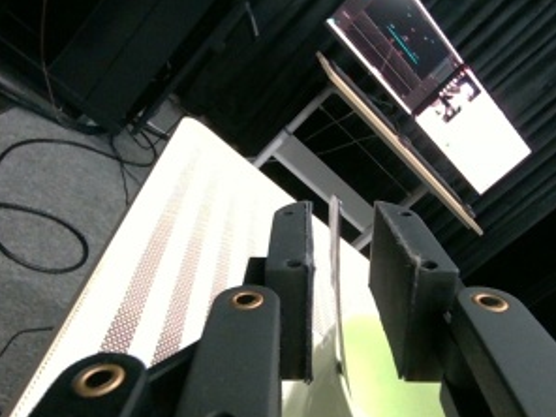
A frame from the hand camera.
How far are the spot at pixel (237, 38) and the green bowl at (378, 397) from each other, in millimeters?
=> Straight line: 2147 millimeters.
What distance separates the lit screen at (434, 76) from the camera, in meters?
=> Approximately 1.870 meters.
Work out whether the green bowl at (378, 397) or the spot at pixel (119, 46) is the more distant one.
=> It would be the spot at pixel (119, 46).
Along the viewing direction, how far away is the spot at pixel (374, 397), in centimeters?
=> 22.8 centimeters from the camera.
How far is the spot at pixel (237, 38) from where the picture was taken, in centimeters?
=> I'd say 211.8 centimeters.
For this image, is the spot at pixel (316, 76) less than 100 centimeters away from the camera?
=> no
